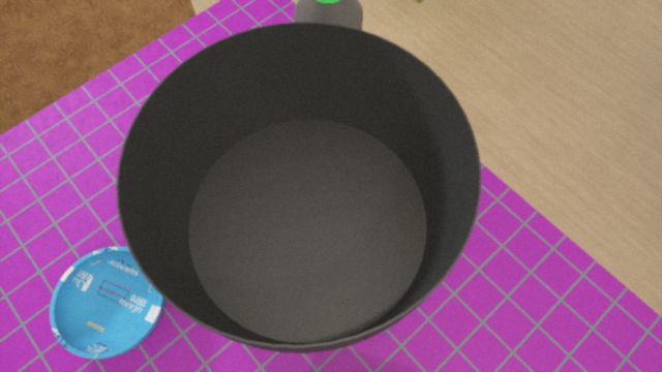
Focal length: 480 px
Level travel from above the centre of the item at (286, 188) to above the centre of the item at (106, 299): 6.3in
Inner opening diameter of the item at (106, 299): 2.9in
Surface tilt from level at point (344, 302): 0 degrees
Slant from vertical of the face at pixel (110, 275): 59 degrees
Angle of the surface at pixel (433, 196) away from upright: 13 degrees
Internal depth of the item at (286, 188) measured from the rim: 4.2in
